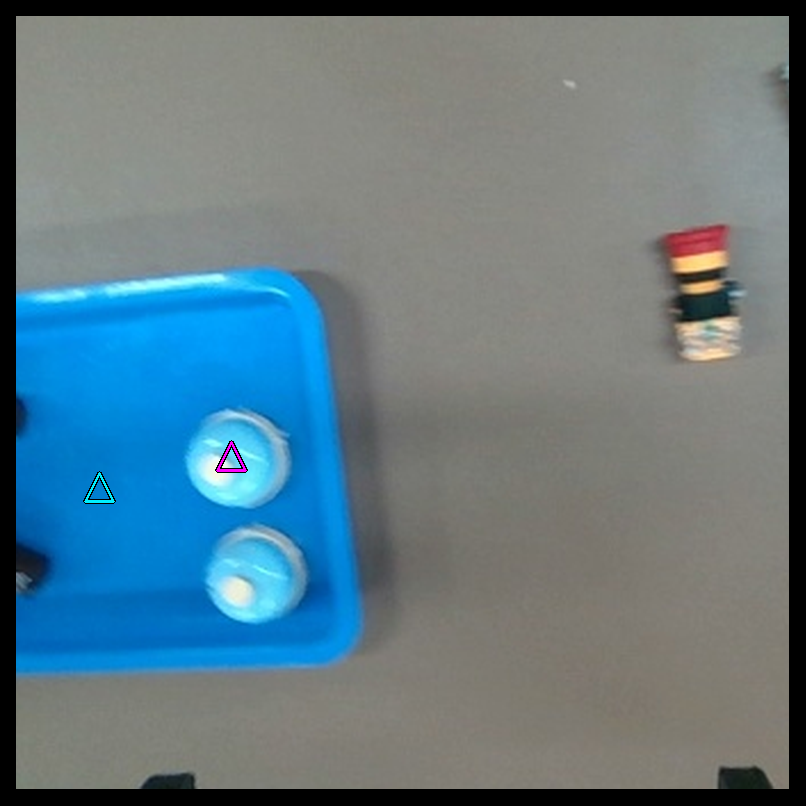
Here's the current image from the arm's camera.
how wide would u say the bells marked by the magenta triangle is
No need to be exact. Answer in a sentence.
Measured across, the bells marked by the magenta triangle comes to 61 millimeters.
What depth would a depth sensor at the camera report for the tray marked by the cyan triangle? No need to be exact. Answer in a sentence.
As far as I can tell, the tray marked by the cyan triangle is 619 millimeters from the camera.
